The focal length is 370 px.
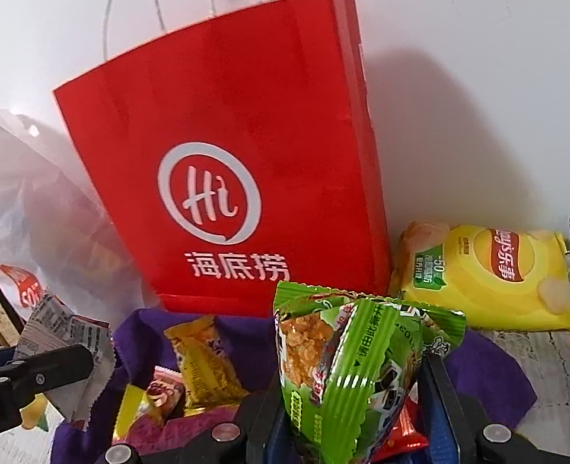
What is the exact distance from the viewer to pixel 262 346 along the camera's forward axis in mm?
317

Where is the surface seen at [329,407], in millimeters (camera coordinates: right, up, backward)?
(9, -39, -75)

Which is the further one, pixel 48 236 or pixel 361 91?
pixel 48 236

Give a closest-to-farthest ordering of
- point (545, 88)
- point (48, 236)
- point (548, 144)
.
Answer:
1. point (545, 88)
2. point (548, 144)
3. point (48, 236)

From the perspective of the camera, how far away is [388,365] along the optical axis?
79 mm

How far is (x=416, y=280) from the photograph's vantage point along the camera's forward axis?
0.284 m

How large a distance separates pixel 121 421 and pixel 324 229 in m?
0.209

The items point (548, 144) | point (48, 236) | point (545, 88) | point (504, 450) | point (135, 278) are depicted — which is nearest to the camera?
point (504, 450)

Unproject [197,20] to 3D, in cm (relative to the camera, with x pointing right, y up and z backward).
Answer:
(-9.3, 20.2, -30.4)

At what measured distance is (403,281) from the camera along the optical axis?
0.951 feet

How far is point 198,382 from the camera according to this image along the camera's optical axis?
262mm

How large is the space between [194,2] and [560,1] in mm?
331

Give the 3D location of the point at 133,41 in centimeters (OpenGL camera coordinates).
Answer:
(-16.8, 19.9, -32.6)

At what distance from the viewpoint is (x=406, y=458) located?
0.194 meters

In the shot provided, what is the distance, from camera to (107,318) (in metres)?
0.368

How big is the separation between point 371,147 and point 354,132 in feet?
0.233

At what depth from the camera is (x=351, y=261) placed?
0.252 meters

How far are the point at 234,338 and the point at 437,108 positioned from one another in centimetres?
28.2

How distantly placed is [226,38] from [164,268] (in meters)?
0.215

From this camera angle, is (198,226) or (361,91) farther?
(198,226)

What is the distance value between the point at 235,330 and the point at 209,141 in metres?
0.173

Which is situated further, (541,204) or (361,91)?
(541,204)

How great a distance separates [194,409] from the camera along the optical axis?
278 millimetres
